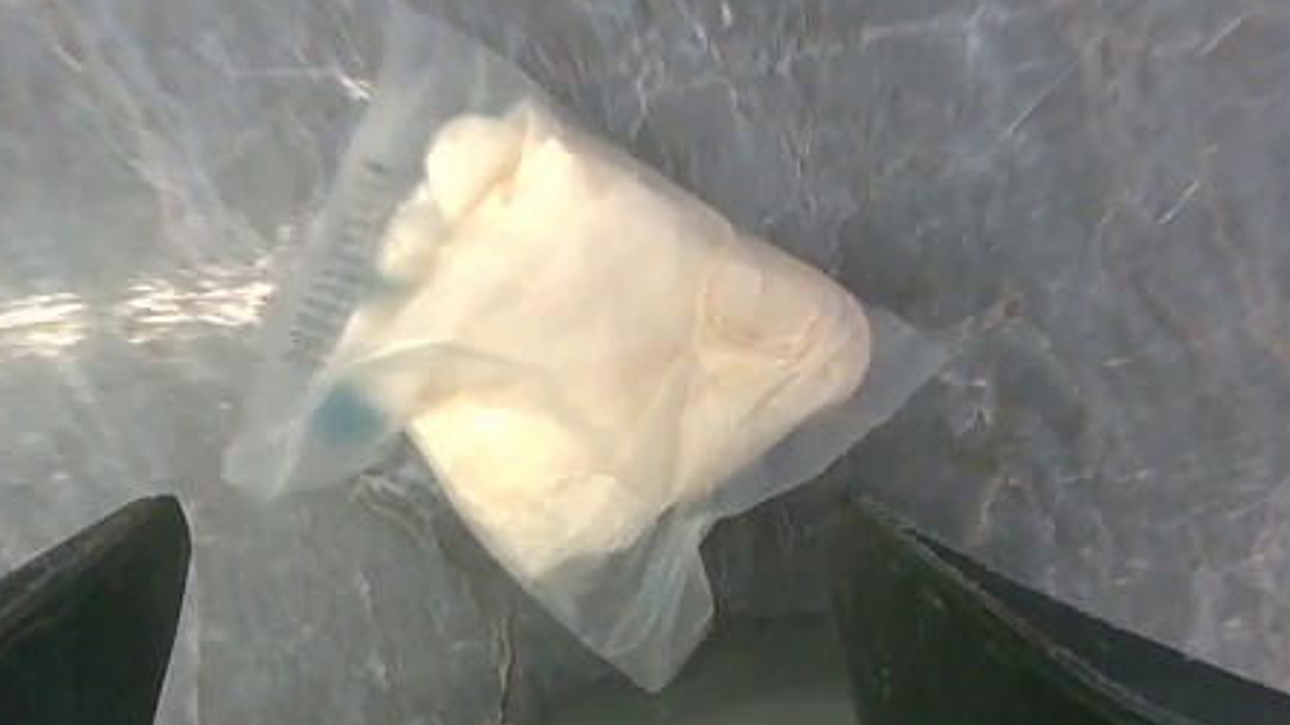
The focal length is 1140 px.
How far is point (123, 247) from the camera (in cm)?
23.2
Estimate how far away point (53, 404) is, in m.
0.243
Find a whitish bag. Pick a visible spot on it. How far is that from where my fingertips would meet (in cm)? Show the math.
Where the fingertips would meet: pixel (502, 524), depth ≈ 14.9 cm
Whitish bag: pixel (610, 369), depth ≈ 21.7 cm
Ahead = object depth - fingertip depth = 21.7 - 14.9 = 6.8 cm
Right of the fingertips ≈ 2.0 cm
Down from the fingertips ≈ -2.0 cm
Distance = √(ahead² + right² + down²) = √(6.8² + 2.0² + (-2.0)²) = 7.4 cm
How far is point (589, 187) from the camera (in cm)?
21.2
